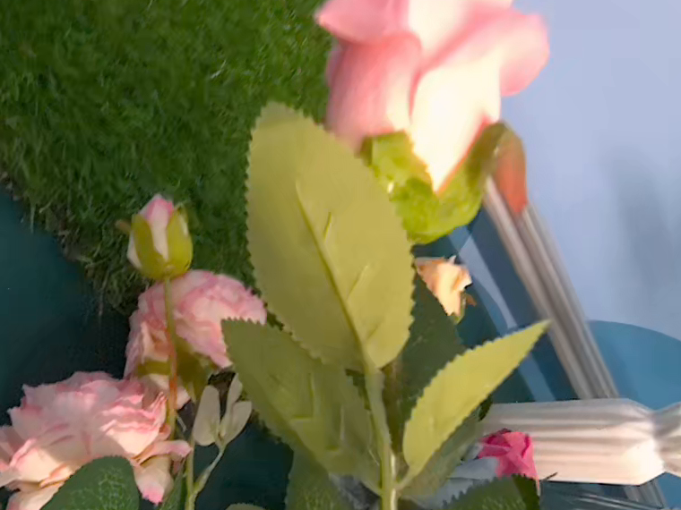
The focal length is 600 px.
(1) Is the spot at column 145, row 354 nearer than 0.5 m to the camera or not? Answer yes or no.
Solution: yes
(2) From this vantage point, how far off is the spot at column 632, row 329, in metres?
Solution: approximately 0.626 m
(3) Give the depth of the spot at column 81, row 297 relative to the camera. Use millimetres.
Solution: approximately 260 mm
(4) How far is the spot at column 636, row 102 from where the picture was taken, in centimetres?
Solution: approximately 47.4 cm
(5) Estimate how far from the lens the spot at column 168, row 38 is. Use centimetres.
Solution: approximately 31.0 cm
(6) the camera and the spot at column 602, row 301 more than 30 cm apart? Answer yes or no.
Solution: yes
